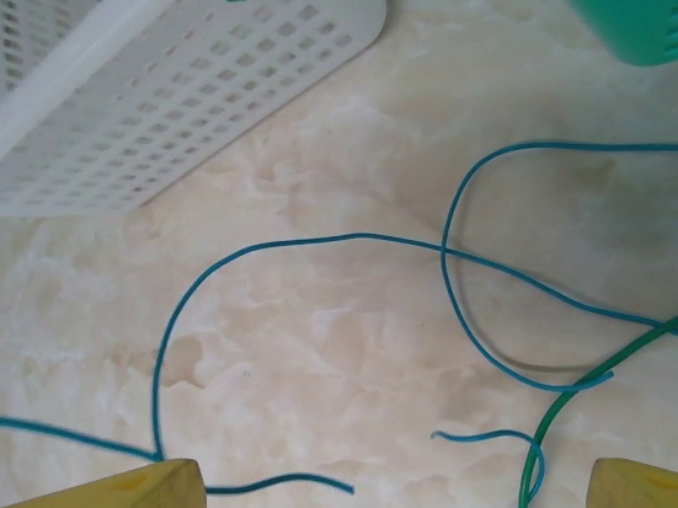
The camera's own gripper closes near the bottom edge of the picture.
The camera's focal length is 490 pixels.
Question: Which is nearer the gripper, the teal basket at (x=646, y=31) or the white basket at (x=124, y=91)?
a) the teal basket
b) the white basket
Answer: a

